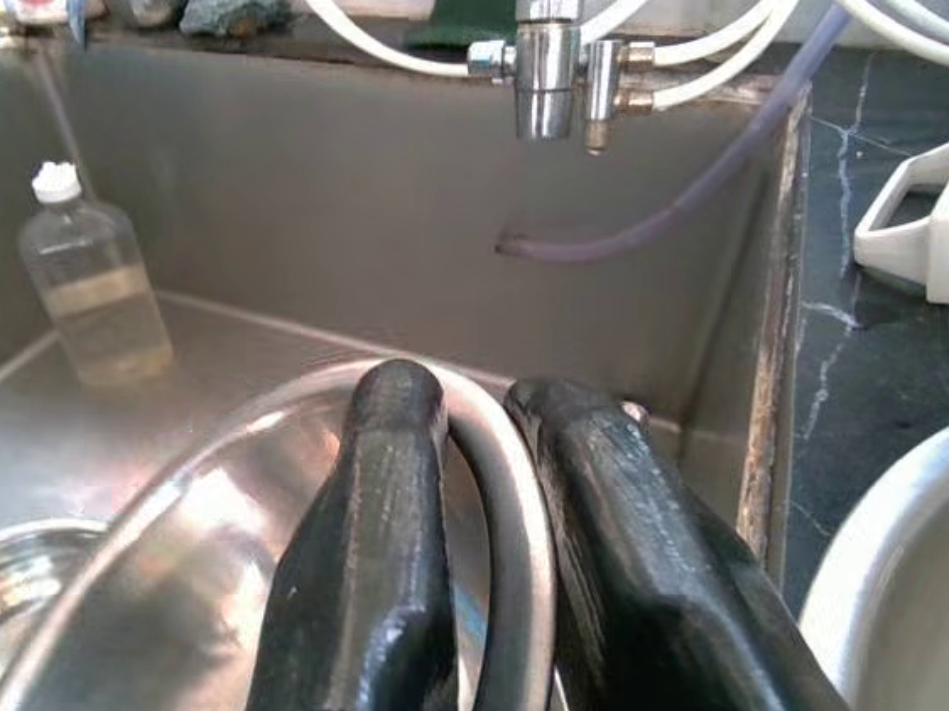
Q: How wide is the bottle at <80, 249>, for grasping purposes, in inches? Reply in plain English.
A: Looks like 2.8 inches.
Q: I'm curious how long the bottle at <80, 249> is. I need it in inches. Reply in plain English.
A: My estimate is 6.5 inches.
